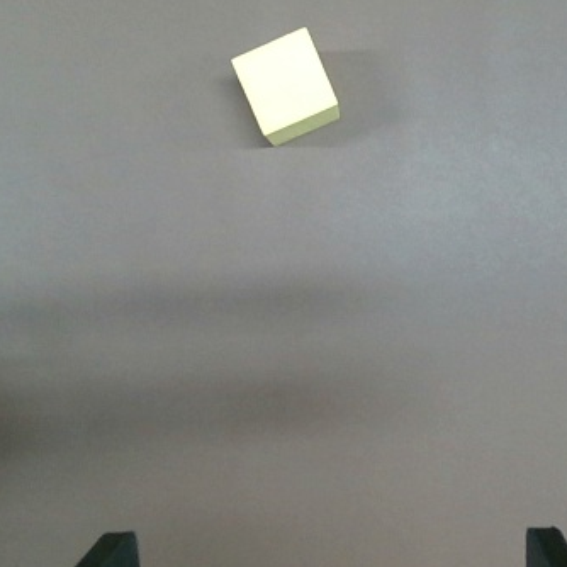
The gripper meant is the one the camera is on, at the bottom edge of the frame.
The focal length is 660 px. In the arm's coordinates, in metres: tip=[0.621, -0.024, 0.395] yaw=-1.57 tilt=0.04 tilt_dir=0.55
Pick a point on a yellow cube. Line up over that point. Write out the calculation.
Yellow cube: at (280, 73)
Spot straight below the gripper: (369, 331)
Gap right in the picture ≈ -0.061 m
Gap up in the picture ≈ 0.201 m
Picture right, in the arm's axes = (cos(yaw), sin(yaw)) = (cos(-1.57), sin(-1.57)) = (0.001, -1.000)
Picture up, in the arm's axes = (-sin(yaw), cos(yaw)) = (1.000, 0.001)
Move = gap right × picture right + gap up × picture up = -0.061 × (0.001, -1.000) + 0.201 × (1.000, 0.001) = (0.201, 0.061) m
Goal = tip + move = (0.621, -0.024) + (0.201, 0.061) = (0.822, 0.037) m
Length of the move = √(0.201² + 0.061²) = 0.210 m
Lined up before moving (within 0.02 m)? 0.210 ≥ 0.02, so no
